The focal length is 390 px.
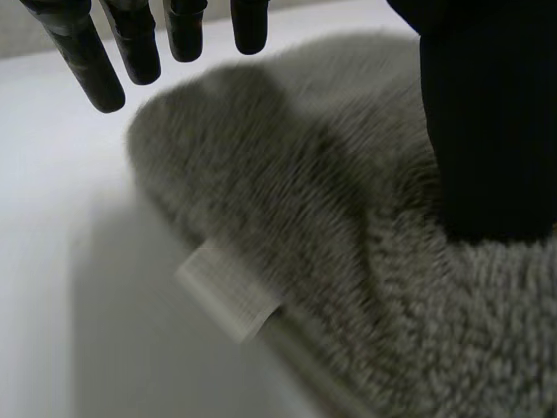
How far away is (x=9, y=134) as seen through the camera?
1.337ft

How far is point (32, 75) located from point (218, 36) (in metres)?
0.261

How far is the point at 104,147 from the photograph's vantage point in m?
0.402

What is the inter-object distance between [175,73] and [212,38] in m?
0.124

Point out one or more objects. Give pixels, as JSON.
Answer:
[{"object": "towel", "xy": [344, 260]}, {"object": "small white label", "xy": [229, 290]}]

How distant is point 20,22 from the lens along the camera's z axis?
0.535m

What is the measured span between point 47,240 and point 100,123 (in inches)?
6.59

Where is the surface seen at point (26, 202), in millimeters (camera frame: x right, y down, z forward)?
(-227, -6, 344)

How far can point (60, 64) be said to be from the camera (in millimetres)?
525

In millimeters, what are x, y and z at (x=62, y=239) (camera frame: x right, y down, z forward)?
(-179, 25, 318)

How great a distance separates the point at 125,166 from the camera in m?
0.383

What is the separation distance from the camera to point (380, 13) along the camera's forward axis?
26.26 inches

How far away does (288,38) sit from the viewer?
0.587 m

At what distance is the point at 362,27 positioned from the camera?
2.055 ft

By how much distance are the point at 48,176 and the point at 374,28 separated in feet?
1.699
